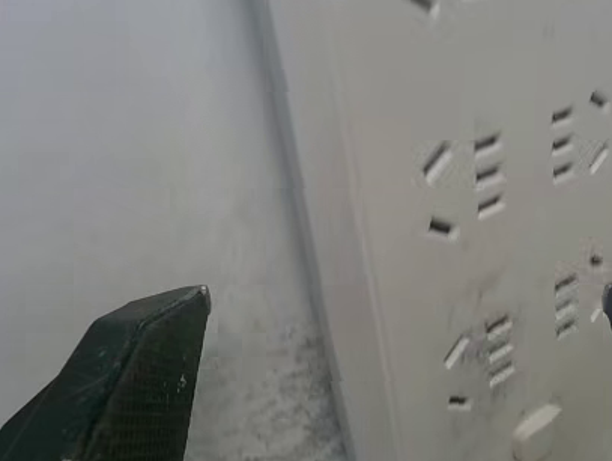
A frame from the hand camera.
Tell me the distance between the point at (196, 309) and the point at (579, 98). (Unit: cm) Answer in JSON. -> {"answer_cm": 9.2}
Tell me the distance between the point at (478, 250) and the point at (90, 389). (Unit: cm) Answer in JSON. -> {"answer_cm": 7.9}
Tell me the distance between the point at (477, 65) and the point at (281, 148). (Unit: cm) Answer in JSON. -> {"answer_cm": 4.0}
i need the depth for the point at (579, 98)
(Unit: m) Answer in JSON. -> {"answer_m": 0.126}
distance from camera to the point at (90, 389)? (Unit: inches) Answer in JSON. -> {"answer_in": 2.7}
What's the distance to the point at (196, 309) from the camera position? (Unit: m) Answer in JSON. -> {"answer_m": 0.099}
